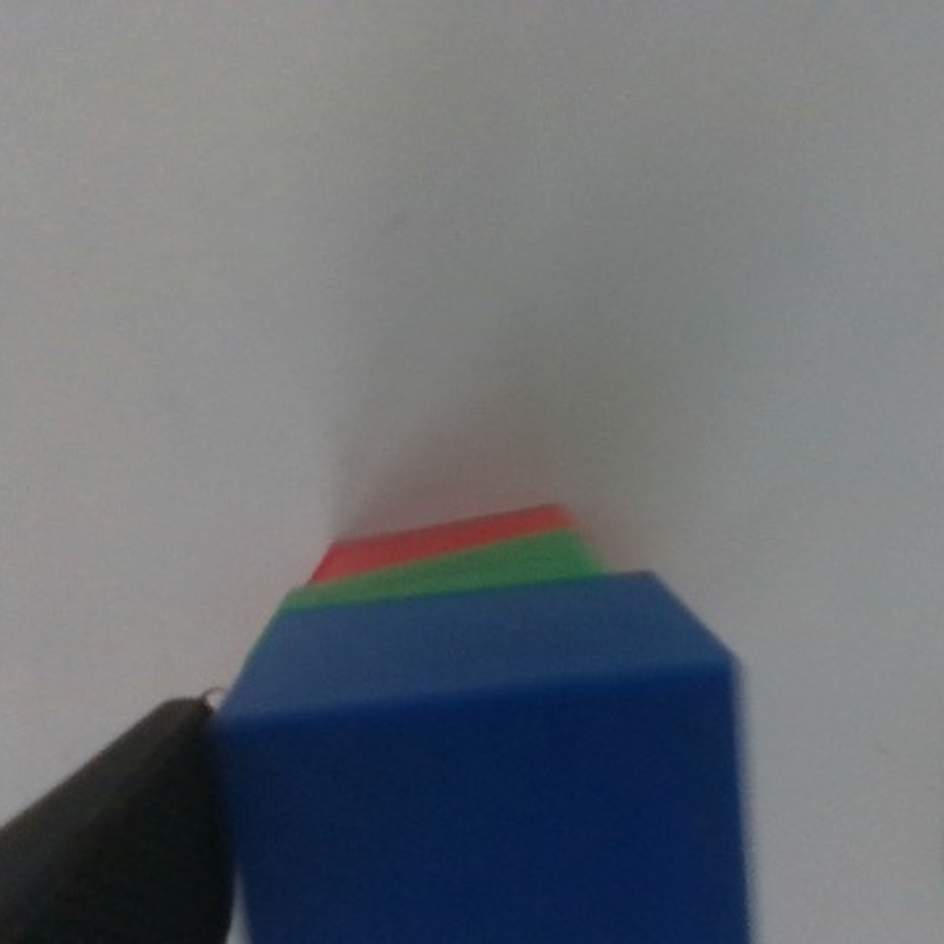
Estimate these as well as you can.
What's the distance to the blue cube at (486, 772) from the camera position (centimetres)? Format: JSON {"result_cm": 12}
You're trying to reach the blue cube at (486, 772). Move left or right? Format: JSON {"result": "left"}
